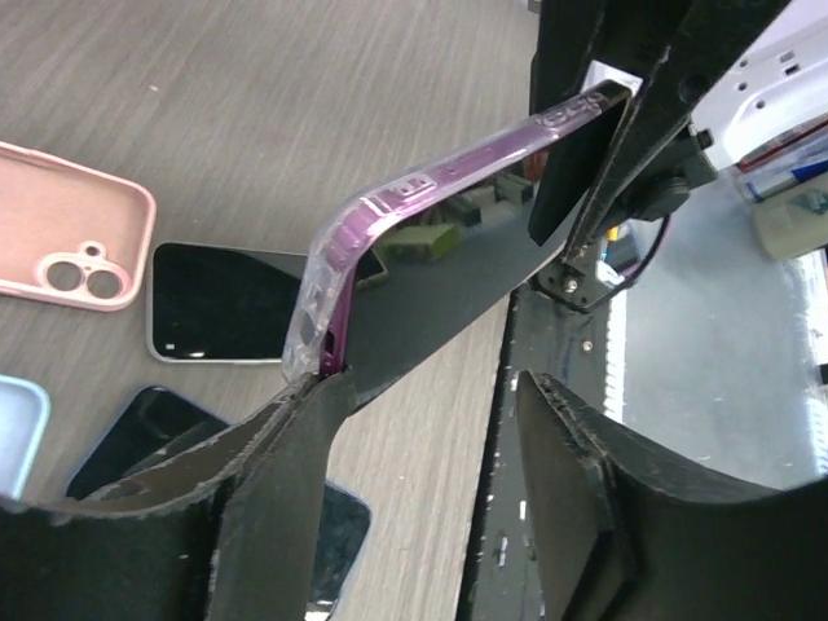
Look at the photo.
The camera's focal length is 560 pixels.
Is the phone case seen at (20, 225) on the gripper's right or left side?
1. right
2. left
2

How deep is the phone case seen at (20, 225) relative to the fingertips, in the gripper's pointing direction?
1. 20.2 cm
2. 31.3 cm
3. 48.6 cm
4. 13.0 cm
4

